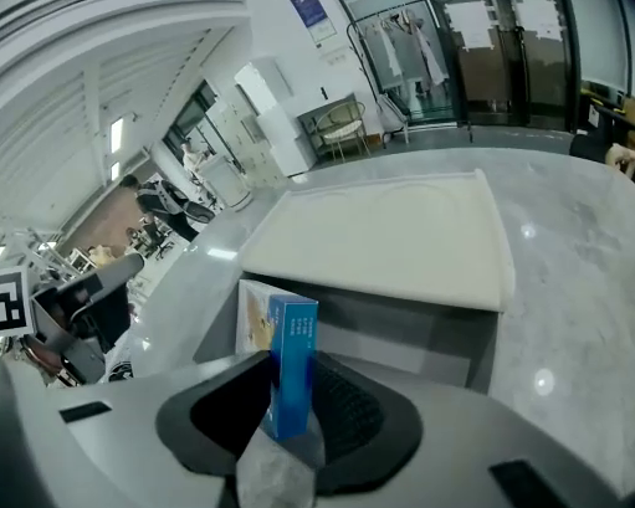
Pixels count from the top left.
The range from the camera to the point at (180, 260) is 498 millimeters.
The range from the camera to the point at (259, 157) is 2684 millimeters.
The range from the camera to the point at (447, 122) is 1875 millimeters.
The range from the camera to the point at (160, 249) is 3967 millimeters.
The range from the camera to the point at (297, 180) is 514 millimeters.
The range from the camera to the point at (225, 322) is 196 millimeters.
